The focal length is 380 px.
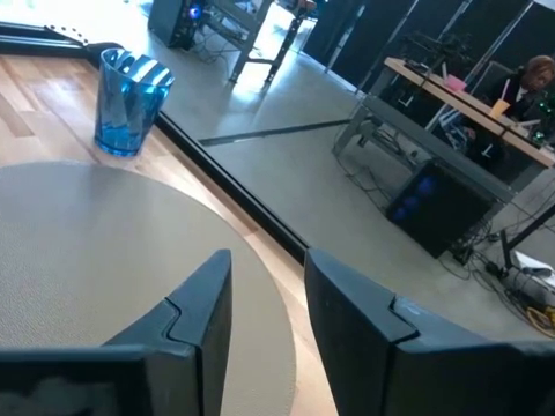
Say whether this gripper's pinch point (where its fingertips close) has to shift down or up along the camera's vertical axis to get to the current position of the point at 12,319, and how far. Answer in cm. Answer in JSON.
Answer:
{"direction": "down", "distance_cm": 6.8}

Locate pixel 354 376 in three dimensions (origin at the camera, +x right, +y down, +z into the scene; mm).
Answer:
(15, 33, 76)

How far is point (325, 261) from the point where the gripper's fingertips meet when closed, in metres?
0.018

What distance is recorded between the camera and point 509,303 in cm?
259.3

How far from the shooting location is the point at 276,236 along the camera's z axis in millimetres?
501

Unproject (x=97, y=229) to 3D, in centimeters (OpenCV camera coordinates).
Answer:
(-18.5, 2.2, 37.0)

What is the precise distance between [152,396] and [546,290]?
3.350 metres

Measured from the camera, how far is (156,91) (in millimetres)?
437

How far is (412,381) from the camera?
0.188 ft

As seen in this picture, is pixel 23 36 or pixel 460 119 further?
pixel 460 119

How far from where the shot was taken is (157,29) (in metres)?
3.315

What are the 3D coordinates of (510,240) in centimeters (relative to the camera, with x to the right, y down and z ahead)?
(176.7, 25.1, 303.2)

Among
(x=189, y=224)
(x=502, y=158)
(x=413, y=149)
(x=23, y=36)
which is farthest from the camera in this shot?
(x=413, y=149)

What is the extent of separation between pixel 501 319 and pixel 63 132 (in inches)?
103.46

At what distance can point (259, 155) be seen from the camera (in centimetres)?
254.0

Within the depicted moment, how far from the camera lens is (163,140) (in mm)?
558

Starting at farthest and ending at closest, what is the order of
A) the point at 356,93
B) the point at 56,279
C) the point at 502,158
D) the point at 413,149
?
the point at 356,93, the point at 413,149, the point at 502,158, the point at 56,279

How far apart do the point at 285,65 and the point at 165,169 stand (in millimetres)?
4478

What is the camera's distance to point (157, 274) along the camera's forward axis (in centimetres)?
36.5

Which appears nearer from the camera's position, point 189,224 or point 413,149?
point 189,224

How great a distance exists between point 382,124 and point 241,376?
3.193m

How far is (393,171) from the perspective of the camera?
131.22 inches

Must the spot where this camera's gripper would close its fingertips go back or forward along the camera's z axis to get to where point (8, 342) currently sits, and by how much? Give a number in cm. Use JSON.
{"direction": "forward", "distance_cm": 14.4}

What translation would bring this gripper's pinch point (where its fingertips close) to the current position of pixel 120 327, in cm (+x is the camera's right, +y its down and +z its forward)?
(-13.2, 8.3, 19.5)

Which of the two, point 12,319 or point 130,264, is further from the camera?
point 130,264

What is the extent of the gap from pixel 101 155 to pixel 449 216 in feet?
7.966

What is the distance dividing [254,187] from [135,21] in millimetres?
2387
